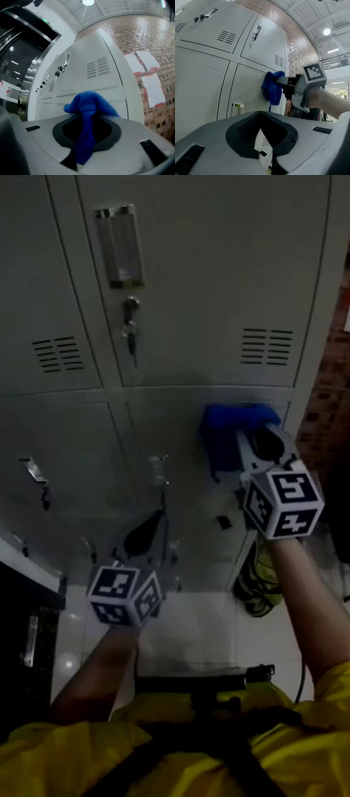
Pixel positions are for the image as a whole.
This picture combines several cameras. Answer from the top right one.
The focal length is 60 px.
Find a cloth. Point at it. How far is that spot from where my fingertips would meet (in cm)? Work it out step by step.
Where the fingertips would meet: pixel (265, 107), depth ≈ 11.0 cm
Cloth: pixel (273, 88), depth ≈ 23.1 cm
Ahead = object depth - fingertip depth = 23.1 - 11.0 = 12.1 cm
Right of the fingertips ≈ 3.9 cm
Down from the fingertips ≈ -2.1 cm
Total distance = √(ahead² + right² + down²) = √(12.1² + 3.9² + (-2.1)²) = 12.9 cm
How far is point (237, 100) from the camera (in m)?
0.20
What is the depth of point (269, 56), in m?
0.29
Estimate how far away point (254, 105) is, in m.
0.23
